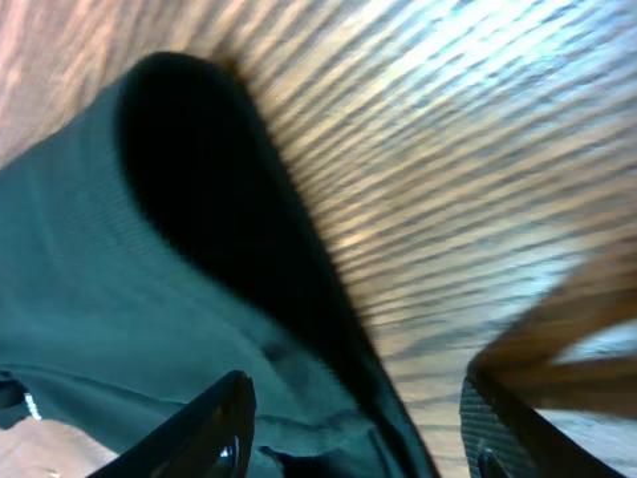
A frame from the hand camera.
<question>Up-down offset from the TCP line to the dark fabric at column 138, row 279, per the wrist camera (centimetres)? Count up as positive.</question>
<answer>1.2</answer>
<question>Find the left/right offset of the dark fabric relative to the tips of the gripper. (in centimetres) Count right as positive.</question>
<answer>-6.0</answer>
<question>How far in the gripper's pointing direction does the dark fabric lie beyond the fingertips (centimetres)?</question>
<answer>3.0</answer>
